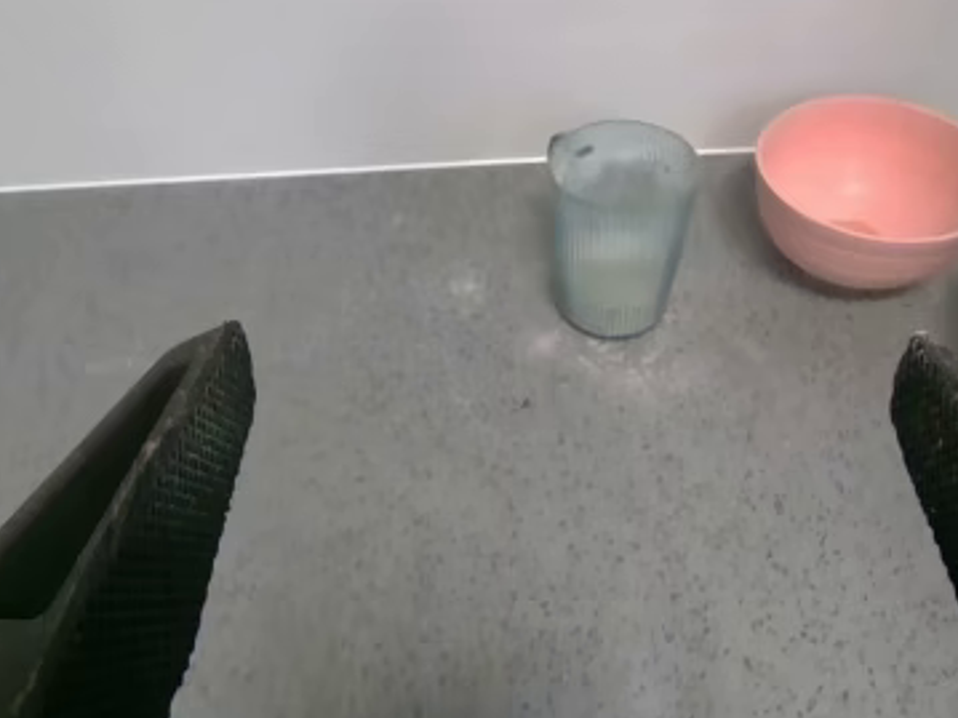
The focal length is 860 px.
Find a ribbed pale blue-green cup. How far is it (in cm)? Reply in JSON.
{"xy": [623, 161], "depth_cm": 50.8}
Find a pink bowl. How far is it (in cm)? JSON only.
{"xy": [876, 172], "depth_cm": 57.7}
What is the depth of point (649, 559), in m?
0.442
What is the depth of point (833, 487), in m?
0.465
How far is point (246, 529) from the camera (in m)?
0.462
